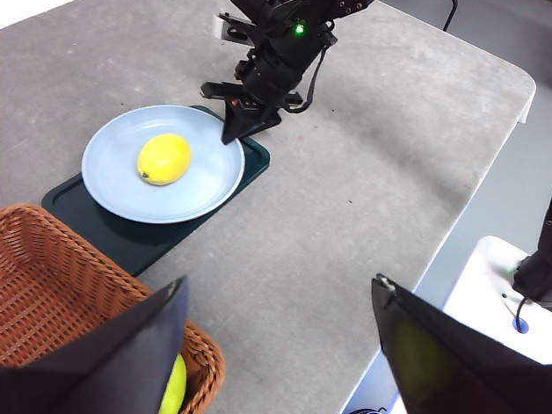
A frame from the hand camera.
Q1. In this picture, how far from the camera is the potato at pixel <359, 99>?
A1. I can't find the potato in this picture.

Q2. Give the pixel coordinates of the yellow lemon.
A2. <165, 158>

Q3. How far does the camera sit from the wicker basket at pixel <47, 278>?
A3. Close to 43.3 cm.

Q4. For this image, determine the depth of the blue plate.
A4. About 52.7 cm from the camera.

